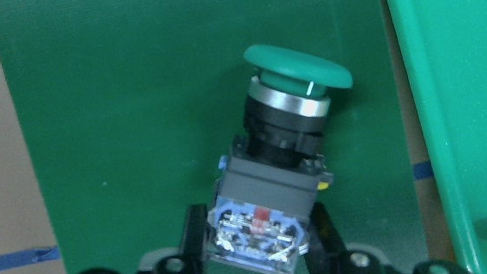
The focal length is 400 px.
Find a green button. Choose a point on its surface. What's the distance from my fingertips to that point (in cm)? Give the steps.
Where the fingertips would meet: at (254, 228), depth ~ 16.0 cm
Green button: at (296, 73), depth ~ 12.7 cm
Forward = object depth - fingertip depth = 12.7 - 16.0 = -3.3 cm
Right of the fingertips ~ 1.1 cm
Down from the fingertips ~ -6.1 cm
Total distance = sqrt(forward**2 + right**2 + down**2) = sqrt((-3.3)**2 + 1.1**2 + (-6.1)**2) = 7.0 cm
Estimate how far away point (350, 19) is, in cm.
15.4
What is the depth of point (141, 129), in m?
0.161
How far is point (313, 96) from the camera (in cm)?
13.2
